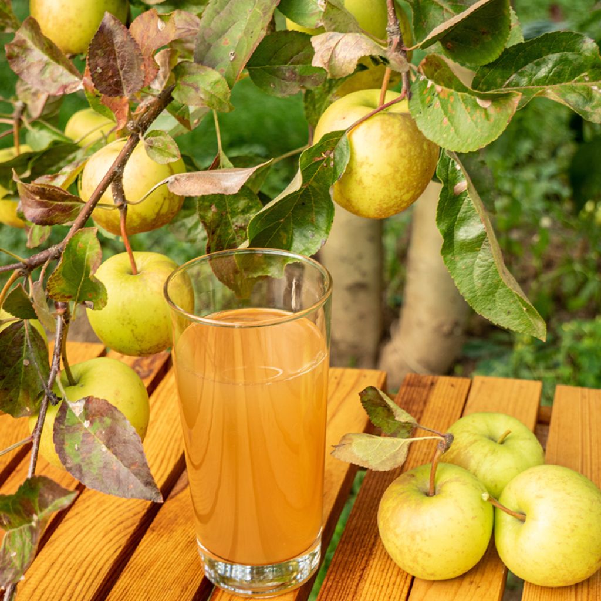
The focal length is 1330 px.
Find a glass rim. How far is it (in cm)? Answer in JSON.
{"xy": [256, 252], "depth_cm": 63.2}
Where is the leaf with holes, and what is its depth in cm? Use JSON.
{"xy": [479, 254], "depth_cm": 59.1}
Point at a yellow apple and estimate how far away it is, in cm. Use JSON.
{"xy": [379, 154], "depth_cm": 58.5}
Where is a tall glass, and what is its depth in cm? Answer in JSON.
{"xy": [253, 411], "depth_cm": 62.7}
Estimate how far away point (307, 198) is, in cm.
60.3
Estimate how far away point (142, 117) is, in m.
0.610
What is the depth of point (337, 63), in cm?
56.5
